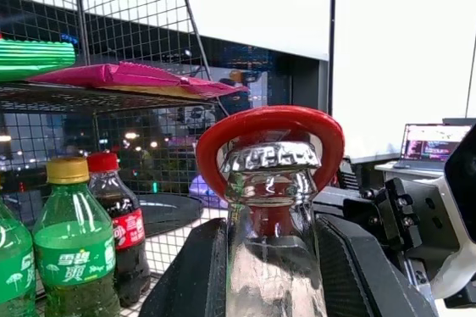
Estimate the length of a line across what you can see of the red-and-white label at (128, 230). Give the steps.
Physical size ≈ 3.3 cm
Endpoints: (126, 216), (131, 246)
Size in pixels = √((131 − 126)² + (246 − 216)²) = 30 px
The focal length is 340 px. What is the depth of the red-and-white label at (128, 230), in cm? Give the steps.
Distance from the camera = focal length × physical size ÷ size in pixels = 340 × 3.3 ÷ 30 = 37.4 cm
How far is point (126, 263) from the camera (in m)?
0.35
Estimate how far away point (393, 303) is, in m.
0.06
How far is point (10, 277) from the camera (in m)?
0.25
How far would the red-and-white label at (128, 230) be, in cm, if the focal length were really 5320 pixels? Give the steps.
Distance from the camera = focal length × physical size ÷ size in pixels = 5320 × 3.3 ÷ 30 = 585.2 cm
